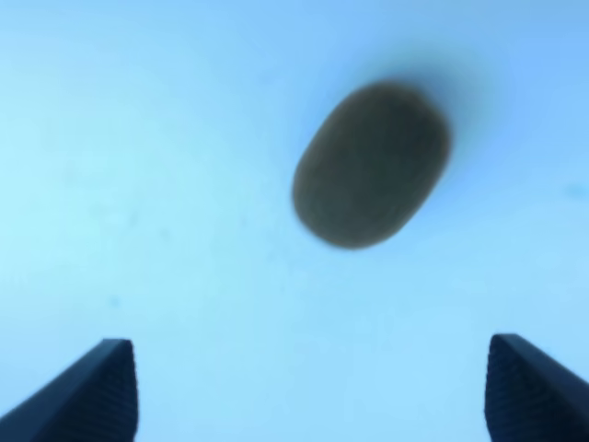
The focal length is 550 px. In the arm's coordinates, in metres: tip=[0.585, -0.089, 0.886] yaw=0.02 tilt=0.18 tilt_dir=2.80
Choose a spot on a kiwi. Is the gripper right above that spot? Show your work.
Kiwi: at (374, 164)
Spot straight below the gripper: (349, 211)
Error right in the picture ≈ 0.008 m
Error up in the picture ≈ 0.020 m
Picture right, in the arm's axes = (cos(yaw), sin(yaw)) = (cos(0.02), sin(0.02)) = (1.000, 0.020)
Picture up, in the arm's axes = (-sin(yaw), cos(yaw)) = (-0.020, 1.000)
Move = error right × picture right + error up × picture up = 0.008 × (1.000, 0.020) + 0.020 × (-0.020, 1.000) = (0.008, 0.020) m
Target = tip + move = (0.585, -0.089) + (0.008, 0.020) = (0.593, -0.069) m
Length of the move = √(0.008² + 0.020²) = 0.022 m
Lined up (within 0.02 m)? 0.022 ≥ 0.02, so no
